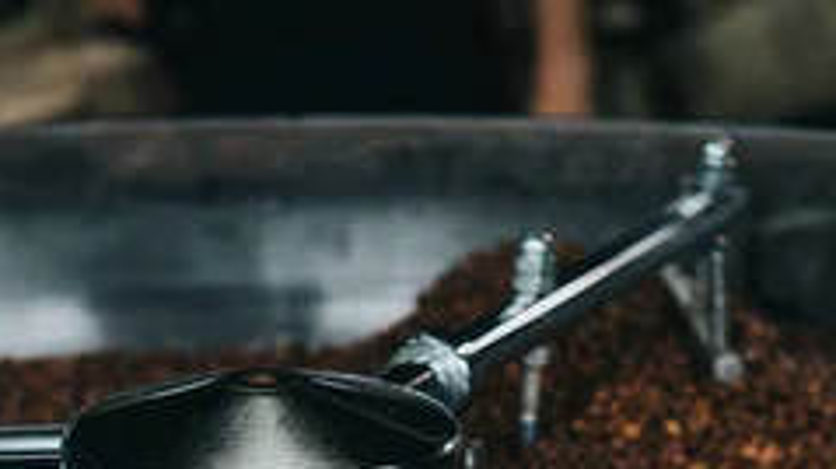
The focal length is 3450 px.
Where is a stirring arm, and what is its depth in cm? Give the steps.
Pixel: (589, 281)
Edge pixels: (397, 383), (743, 190)
Apparent size = √((743 − 397)² + (383 − 190)²) = 396 px
True size ≈ 16.9 cm
Distance from the camera = focal length × true size / apparent size = 3450 × 16.9 / 396 = 147.2 cm
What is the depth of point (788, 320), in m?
1.688
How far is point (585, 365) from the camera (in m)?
1.597
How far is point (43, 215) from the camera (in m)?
1.702
